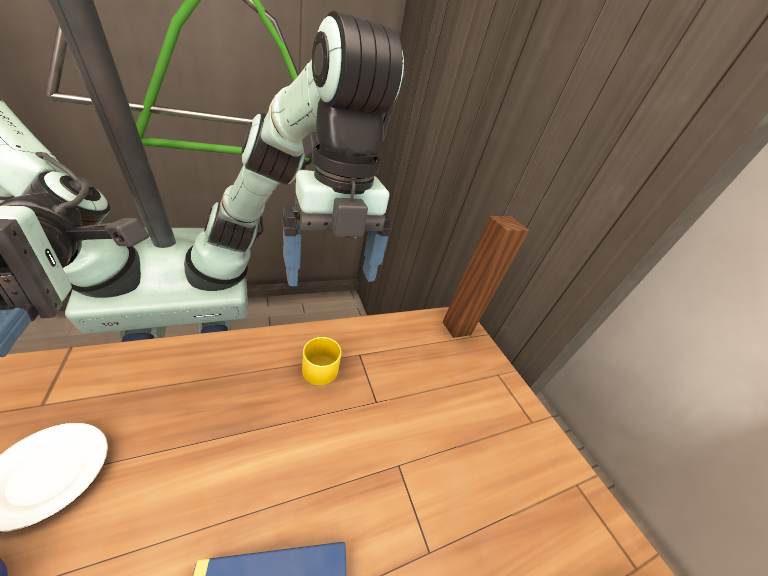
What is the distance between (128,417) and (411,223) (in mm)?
1007

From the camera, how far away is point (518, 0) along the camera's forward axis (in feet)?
2.208

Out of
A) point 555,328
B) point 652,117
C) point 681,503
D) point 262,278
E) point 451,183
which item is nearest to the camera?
point 652,117

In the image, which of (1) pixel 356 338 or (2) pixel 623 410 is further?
(2) pixel 623 410

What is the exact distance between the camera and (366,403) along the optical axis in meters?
0.495

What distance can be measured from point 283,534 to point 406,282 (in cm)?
99.7

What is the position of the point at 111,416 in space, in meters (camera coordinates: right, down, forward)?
(-0.366, 0.173, 0.406)

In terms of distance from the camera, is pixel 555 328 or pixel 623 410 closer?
pixel 555 328

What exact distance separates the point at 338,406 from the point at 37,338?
159.1 centimetres

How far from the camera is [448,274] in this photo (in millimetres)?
989

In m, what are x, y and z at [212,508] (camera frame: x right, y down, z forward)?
(-0.200, 0.258, 0.353)

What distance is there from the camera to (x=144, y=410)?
0.420 meters

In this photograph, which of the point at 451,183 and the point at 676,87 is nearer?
the point at 676,87

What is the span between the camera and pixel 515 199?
0.717 meters

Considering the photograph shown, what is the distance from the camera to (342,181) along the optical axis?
299mm

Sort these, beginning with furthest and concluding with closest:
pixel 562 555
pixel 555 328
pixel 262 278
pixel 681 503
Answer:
pixel 262 278 > pixel 681 503 > pixel 555 328 > pixel 562 555

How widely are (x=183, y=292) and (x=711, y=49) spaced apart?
1085 millimetres

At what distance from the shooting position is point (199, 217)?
4.480ft

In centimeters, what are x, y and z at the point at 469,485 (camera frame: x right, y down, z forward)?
(12.1, 28.0, 42.9)

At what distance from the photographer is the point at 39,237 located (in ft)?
0.920

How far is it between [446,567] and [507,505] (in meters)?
0.120

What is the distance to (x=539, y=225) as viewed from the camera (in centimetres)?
66.2

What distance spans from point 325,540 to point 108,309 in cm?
72.9
